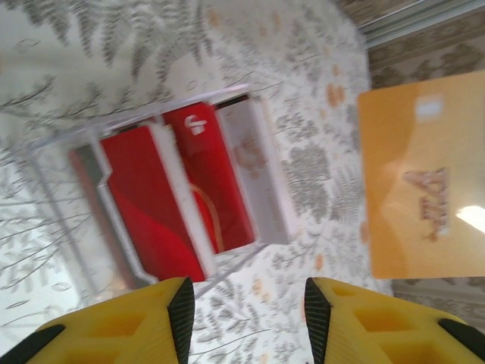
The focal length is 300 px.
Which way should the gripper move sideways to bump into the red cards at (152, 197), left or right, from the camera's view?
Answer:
left
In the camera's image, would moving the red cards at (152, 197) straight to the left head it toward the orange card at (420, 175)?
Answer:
no
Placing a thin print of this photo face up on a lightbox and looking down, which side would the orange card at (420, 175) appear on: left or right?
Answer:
right
